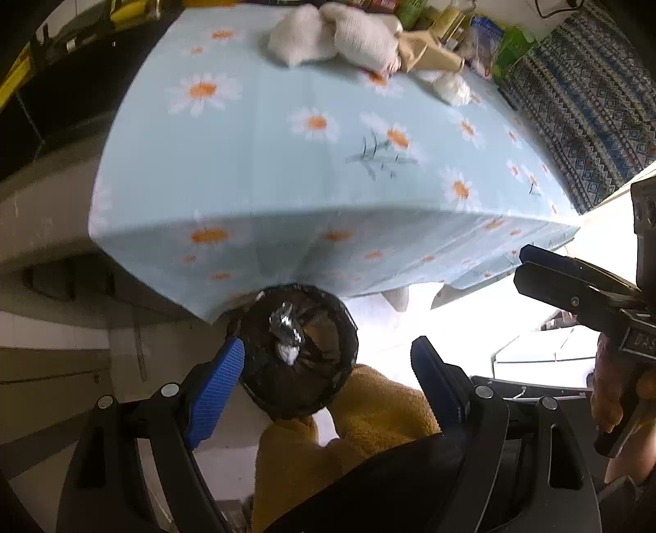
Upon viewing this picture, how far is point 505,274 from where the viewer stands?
66.0 cm

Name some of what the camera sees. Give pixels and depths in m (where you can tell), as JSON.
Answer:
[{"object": "blue patterned fabric", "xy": [582, 106]}, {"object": "white scrap", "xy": [289, 352], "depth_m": 0.535}, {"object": "pale blue cloth", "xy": [286, 171], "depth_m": 0.152}]

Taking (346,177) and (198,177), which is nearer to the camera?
(198,177)

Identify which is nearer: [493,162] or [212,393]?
[212,393]

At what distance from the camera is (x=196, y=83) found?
148 millimetres

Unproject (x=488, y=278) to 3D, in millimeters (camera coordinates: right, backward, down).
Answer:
(495, -678, 13)

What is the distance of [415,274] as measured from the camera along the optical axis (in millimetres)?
509

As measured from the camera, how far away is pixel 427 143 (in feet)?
0.686

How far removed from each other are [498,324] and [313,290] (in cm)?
147.2

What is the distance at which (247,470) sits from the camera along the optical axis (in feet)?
2.491

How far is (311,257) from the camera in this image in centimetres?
27.0

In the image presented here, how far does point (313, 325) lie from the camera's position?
0.565 m

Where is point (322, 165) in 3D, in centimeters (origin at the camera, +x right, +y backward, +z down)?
(-0.4, -16.2, -7.4)

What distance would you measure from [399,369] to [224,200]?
1.151m

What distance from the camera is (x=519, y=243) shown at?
409mm

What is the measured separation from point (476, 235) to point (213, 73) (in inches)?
13.94

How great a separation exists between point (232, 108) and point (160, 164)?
0.071 metres

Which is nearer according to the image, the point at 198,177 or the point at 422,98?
the point at 198,177
